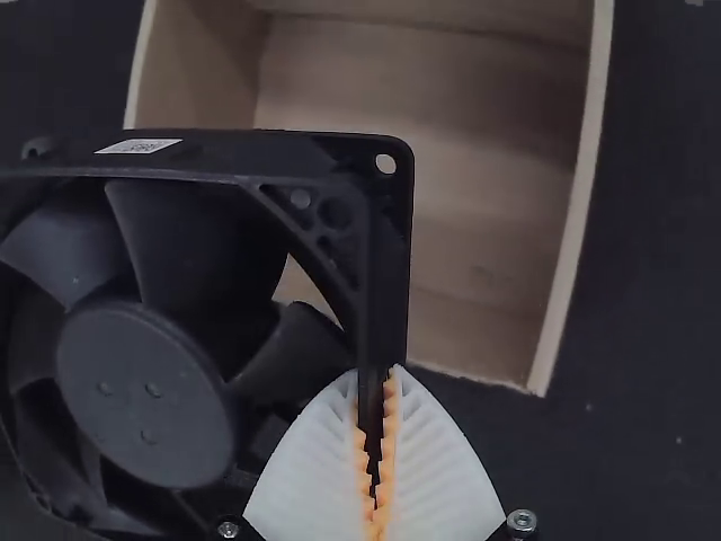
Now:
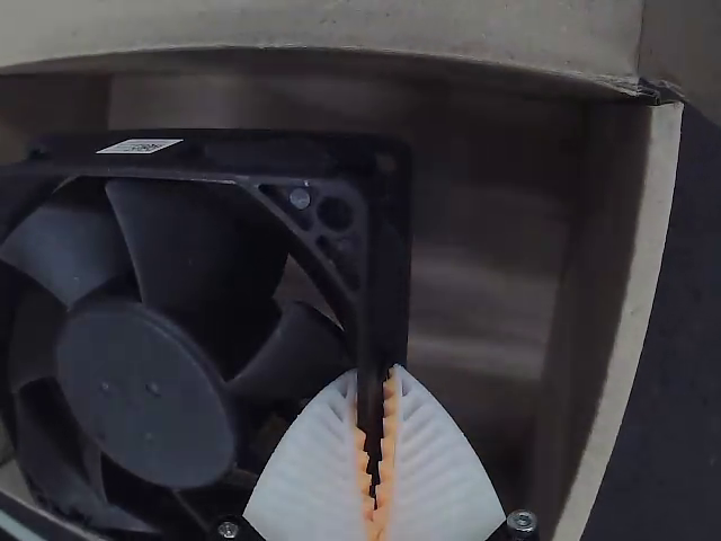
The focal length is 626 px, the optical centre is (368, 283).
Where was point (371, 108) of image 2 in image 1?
[455, 51]
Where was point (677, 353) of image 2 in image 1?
[665, 237]
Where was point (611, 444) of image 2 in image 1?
[590, 192]
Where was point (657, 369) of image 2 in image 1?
[650, 248]
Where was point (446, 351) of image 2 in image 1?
[496, 219]
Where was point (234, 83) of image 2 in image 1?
[363, 30]
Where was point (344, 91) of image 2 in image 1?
[438, 39]
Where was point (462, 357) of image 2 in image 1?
[507, 225]
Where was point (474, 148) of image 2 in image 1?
[522, 80]
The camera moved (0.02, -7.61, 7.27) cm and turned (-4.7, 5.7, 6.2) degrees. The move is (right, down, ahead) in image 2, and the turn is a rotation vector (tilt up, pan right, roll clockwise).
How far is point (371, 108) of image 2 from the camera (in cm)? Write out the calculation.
Same point in image 1: (455, 51)
Lens distortion: too large to triangulate
Estimated depth ≈ 18.3 cm
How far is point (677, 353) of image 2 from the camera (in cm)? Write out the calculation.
Same point in image 1: (665, 237)
Lens distortion: too large to triangulate
Estimated depth ≈ 18.0 cm
